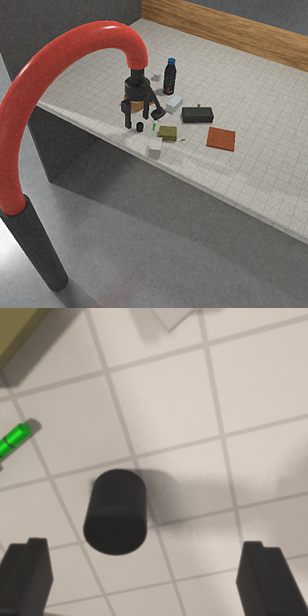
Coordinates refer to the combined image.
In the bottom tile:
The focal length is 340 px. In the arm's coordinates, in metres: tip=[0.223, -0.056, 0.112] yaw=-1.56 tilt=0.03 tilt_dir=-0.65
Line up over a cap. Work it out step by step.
Cap: pixel (116, 513)
Spot straight below the gripper: (145, 535)
Offset right in the image ≈ -0.011 m
Offset up in the image ≈ 0.011 m
Image right, in the arm's axes = (cos(yaw), sin(yaw)) = (cos(-1.56), sin(-1.56)) = (0.011, -1.000)
Image up, in the arm's axes = (-sin(yaw), cos(yaw)) = (1.000, 0.011)
Move = offset right × image right + offset up × image up = -0.011 × (0.011, -1.000) + 0.011 × (1.000, 0.011) = (0.011, 0.011) m
Target = tip + move = (0.223, -0.056) + (0.011, 0.011) = (0.234, -0.045) m
Length of the move = √(0.011² + 0.011²) = 0.016 m
Lined up before moving (within 0.02 m)? 0.016 < 0.02, so yes
